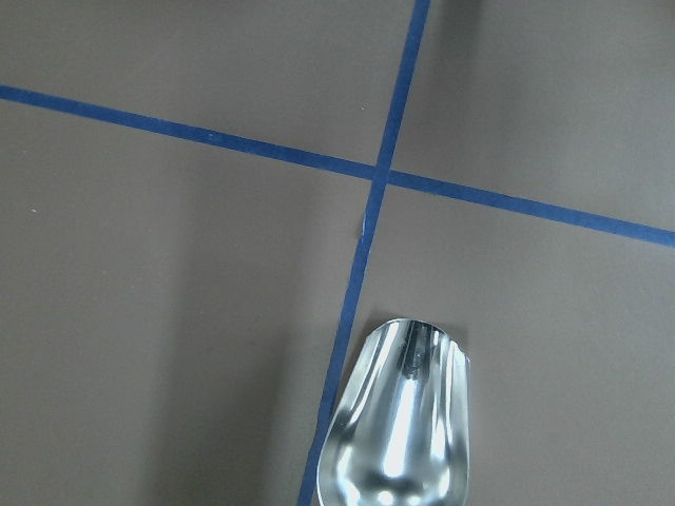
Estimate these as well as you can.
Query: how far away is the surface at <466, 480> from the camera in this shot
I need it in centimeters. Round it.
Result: 33 cm
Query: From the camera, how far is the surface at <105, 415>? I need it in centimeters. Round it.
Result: 37 cm
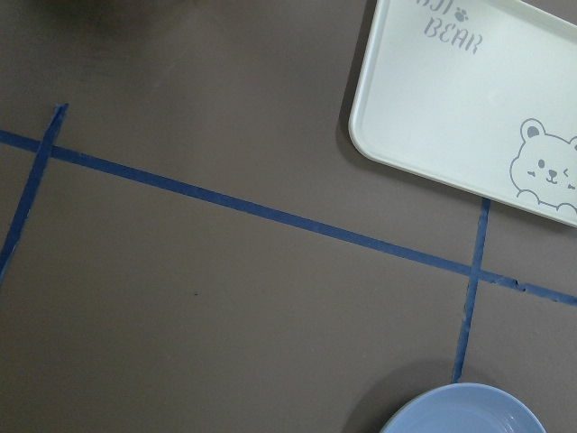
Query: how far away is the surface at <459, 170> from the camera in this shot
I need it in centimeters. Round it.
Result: 42 cm
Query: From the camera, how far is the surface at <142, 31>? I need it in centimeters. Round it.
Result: 36 cm
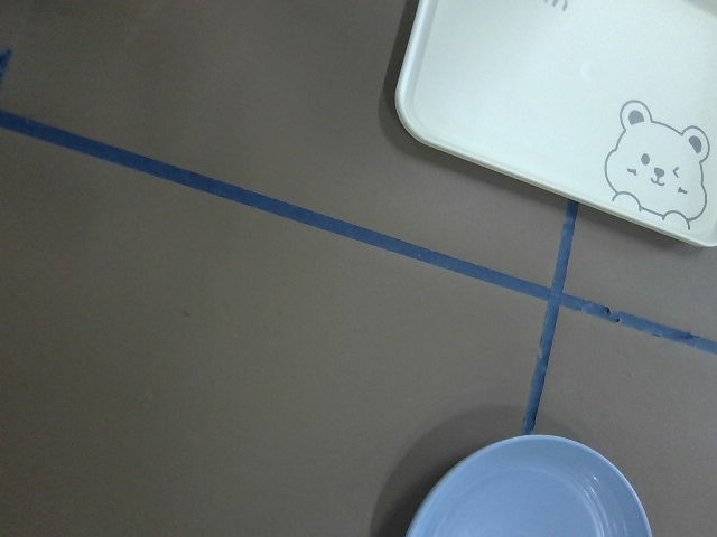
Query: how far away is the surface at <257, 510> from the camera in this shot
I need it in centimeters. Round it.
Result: 33 cm
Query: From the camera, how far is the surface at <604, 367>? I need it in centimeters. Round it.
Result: 40 cm
